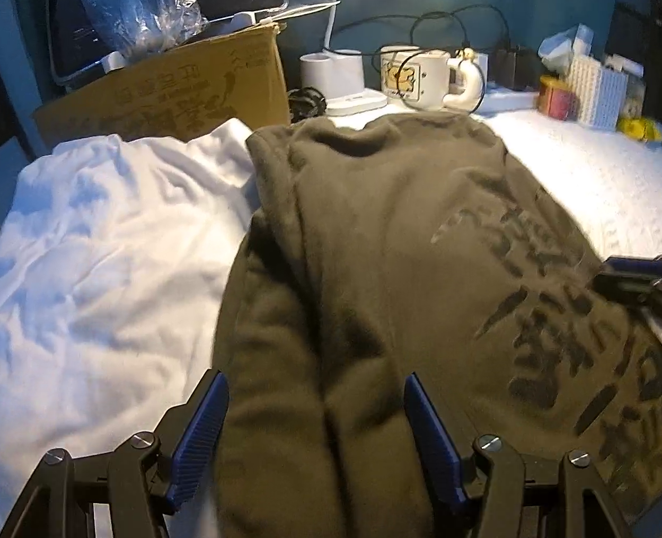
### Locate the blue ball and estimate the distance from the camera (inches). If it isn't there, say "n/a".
n/a

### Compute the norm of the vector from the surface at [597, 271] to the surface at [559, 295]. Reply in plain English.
distance from the surface at [597, 271] to the surface at [559, 295] is roughly 2.0 inches

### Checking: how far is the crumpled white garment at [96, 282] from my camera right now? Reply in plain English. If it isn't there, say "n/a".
Seen from the camera, the crumpled white garment at [96, 282] lies at a depth of 5.7 inches.

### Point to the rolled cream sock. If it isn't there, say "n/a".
n/a

